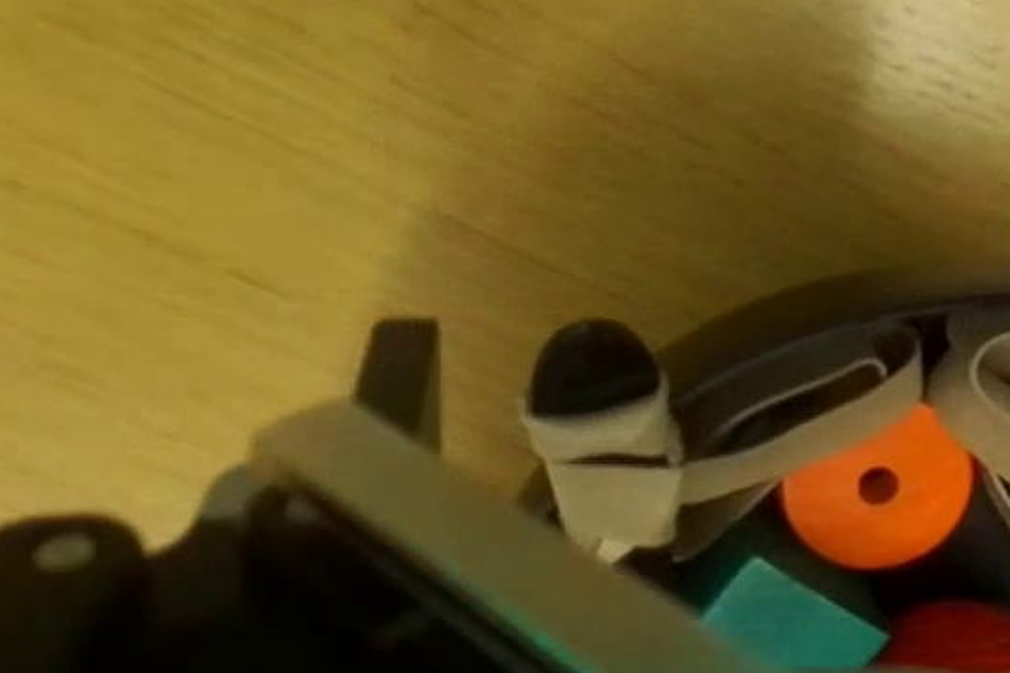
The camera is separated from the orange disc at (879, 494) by 9.5 inches.
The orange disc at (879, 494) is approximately 1.3 inches in width.
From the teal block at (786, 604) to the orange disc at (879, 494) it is 1.0 inches.
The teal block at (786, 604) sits 9.3 inches from the camera.
